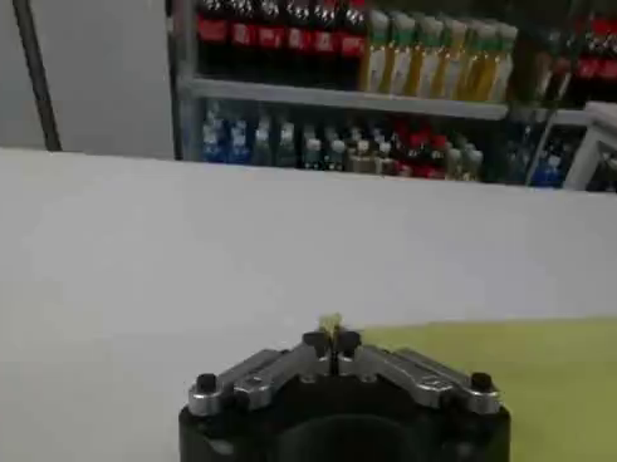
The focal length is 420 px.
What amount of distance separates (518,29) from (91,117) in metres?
1.543

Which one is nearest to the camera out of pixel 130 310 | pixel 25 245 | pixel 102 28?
pixel 130 310

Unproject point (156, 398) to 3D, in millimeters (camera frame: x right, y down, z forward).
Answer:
(-80, 88, 216)

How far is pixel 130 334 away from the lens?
9.85 inches

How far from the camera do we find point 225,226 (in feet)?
1.206

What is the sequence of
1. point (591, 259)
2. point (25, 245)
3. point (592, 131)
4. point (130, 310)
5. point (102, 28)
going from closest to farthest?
1. point (130, 310)
2. point (25, 245)
3. point (591, 259)
4. point (592, 131)
5. point (102, 28)

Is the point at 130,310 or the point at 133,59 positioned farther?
the point at 133,59

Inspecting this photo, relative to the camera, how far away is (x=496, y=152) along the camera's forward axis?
4.097 ft

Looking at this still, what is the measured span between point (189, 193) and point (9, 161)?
0.199 metres

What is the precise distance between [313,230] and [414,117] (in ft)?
3.494

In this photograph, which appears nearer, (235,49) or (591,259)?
(591,259)

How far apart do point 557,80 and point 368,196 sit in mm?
923

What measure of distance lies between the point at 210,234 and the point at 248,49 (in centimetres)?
86.6

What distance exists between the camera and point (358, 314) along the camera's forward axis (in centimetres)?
28.8

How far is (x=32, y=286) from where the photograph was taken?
0.277 meters

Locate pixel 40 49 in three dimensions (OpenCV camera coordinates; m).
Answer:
(-0.995, -0.674, 1.529)

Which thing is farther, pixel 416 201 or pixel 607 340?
pixel 416 201

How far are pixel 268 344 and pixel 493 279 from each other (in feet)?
0.652

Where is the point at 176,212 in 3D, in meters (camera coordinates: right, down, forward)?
(-0.121, -0.017, 0.379)

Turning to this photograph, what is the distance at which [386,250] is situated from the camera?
362mm

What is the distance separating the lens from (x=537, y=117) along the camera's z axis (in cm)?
111.7

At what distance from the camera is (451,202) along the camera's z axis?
455 millimetres

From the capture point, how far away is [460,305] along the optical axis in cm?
30.8
